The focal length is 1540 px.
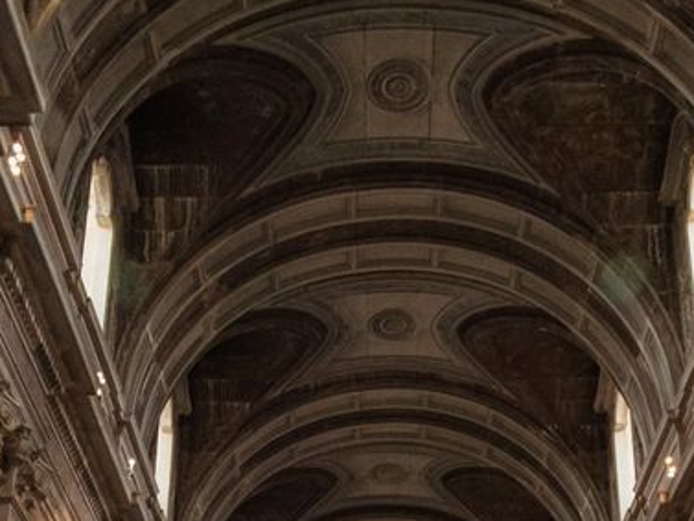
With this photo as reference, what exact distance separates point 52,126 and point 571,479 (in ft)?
49.3

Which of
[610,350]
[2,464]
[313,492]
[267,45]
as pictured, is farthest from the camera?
[313,492]

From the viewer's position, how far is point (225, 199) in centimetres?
2204

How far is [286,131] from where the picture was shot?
21.5 meters

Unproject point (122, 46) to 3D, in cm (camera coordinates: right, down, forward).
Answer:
(-256, -244, 1756)

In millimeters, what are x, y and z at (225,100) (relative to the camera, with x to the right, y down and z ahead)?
(-1650, -2175, 20920)

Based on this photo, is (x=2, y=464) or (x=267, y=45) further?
(x=267, y=45)

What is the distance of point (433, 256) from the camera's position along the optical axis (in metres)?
24.9

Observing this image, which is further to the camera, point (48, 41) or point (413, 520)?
point (413, 520)

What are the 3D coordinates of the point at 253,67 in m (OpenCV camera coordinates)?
(-1.24, -2.55, 20.32)

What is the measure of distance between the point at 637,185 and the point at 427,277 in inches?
188

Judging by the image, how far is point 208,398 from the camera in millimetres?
28125

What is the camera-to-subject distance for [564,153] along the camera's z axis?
21.5m

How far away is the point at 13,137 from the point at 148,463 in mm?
9778

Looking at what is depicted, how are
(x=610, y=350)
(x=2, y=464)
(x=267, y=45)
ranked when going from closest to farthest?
(x=2, y=464), (x=267, y=45), (x=610, y=350)

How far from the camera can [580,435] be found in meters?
27.9

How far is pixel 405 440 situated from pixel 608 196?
10.9m

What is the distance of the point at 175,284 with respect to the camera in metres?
22.5

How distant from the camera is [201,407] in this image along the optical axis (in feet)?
92.5

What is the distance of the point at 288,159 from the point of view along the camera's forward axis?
22.0 meters

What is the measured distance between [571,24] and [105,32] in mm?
5678

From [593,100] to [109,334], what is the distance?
7358 millimetres
